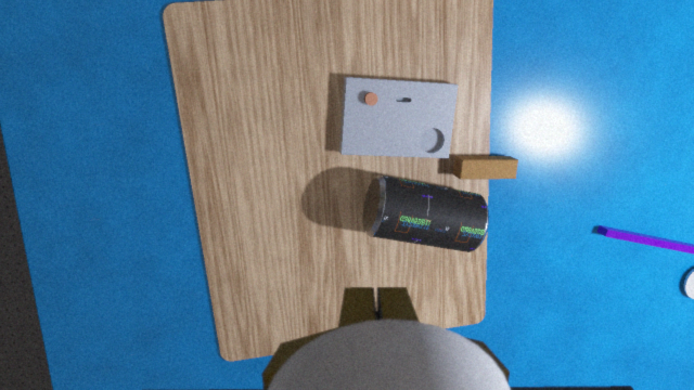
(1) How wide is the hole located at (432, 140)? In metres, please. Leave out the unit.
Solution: 0.03
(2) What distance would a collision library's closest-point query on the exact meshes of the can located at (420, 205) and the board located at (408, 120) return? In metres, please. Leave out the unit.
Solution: 0.02
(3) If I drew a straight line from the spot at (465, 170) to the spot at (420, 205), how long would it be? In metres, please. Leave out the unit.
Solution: 0.08
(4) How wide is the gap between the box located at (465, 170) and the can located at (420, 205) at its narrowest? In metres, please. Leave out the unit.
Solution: 0.01
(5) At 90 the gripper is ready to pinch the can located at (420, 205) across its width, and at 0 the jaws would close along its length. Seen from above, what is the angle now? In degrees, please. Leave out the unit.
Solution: 14
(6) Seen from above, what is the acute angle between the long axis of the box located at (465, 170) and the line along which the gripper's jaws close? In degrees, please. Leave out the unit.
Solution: 2
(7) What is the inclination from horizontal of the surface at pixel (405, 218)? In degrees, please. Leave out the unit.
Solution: 2
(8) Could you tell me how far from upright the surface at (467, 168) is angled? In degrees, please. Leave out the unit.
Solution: 89
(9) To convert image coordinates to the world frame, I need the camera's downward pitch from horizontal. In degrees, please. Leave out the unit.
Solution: 71
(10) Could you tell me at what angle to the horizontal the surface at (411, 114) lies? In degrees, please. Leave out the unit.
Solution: 0
